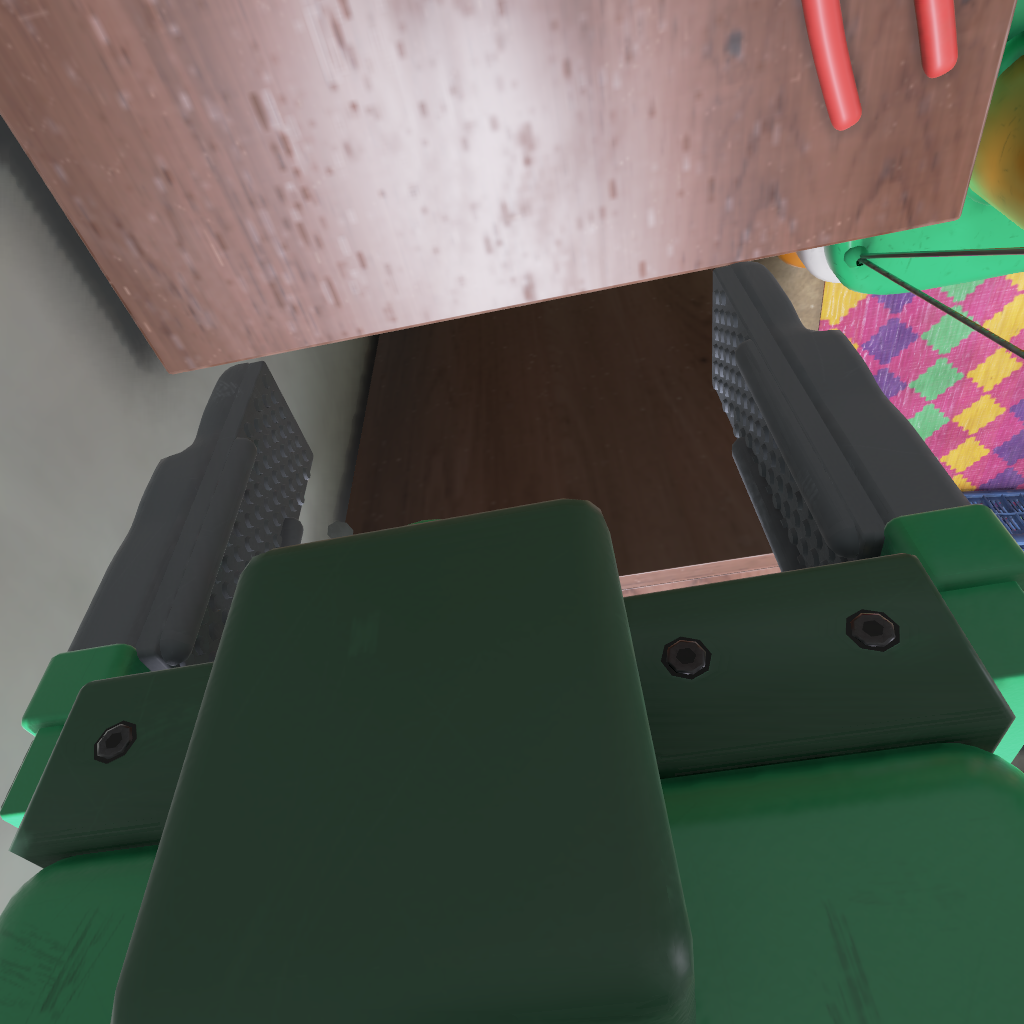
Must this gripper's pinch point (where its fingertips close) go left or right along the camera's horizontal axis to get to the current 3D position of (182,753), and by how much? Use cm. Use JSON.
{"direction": "left", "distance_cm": 3.0}

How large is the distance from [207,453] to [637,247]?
0.989 feet

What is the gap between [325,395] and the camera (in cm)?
72.1

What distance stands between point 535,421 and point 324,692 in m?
0.69

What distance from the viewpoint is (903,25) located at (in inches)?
11.98

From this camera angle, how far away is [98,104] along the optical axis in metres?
0.31

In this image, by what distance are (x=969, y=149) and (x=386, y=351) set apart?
0.66 m

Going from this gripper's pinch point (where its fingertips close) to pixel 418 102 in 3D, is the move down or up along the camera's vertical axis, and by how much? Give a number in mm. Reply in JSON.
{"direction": "up", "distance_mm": 155}

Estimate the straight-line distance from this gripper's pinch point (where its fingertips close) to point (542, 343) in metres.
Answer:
0.69

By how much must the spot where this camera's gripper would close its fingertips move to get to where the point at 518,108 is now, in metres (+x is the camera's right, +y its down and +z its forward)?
(0.007, -0.154, 0.167)

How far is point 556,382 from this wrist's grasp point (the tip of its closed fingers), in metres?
0.62

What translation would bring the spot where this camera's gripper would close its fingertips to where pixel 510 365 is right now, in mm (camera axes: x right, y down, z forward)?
(2, -137, 651)

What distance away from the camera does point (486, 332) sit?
867mm

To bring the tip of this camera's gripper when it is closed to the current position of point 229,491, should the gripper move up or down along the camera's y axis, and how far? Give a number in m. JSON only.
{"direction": "down", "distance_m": 0.028}

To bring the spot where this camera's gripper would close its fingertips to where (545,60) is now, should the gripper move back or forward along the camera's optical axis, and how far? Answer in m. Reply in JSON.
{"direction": "forward", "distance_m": 0.154}

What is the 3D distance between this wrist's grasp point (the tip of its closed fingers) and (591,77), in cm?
23.1

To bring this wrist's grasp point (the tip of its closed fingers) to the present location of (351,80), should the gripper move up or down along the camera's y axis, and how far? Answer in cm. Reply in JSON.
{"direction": "up", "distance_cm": 16.1}

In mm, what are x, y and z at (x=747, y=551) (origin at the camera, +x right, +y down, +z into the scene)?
(188, 31, 556)

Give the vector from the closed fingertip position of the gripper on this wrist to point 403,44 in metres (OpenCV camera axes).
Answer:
(-0.043, -0.171, 0.147)

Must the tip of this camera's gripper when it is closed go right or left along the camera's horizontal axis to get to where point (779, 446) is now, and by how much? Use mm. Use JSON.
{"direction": "right", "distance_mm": 44}
